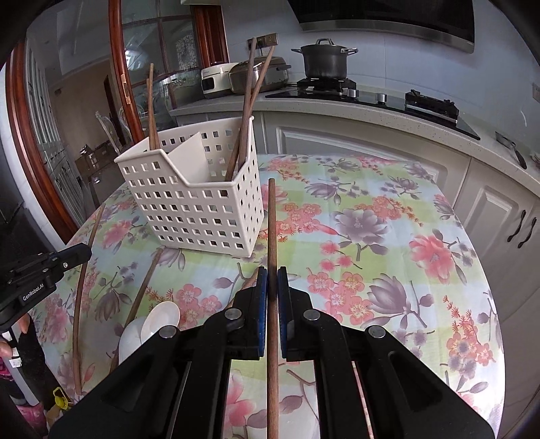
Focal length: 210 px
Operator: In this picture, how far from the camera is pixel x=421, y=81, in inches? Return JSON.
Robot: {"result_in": 25.5}
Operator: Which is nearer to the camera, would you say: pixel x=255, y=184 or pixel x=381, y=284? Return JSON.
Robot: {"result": "pixel x=381, y=284"}
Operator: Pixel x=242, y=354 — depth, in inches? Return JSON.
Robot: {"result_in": 2.6}
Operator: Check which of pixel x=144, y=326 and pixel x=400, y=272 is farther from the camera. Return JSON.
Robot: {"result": "pixel x=400, y=272"}
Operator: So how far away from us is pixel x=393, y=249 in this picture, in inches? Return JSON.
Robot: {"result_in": 9.3}
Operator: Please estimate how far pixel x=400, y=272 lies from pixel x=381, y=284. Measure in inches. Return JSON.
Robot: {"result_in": 1.3}
